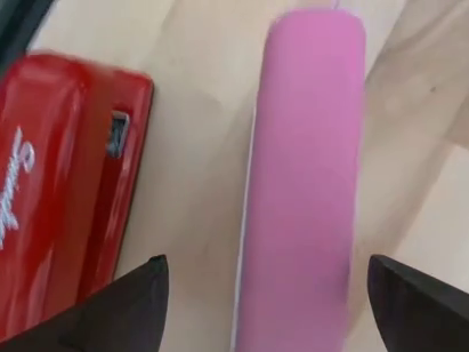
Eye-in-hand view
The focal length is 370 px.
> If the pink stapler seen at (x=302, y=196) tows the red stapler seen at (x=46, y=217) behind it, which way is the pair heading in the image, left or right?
right
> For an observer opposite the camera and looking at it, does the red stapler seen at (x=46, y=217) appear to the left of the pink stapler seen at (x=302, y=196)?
no
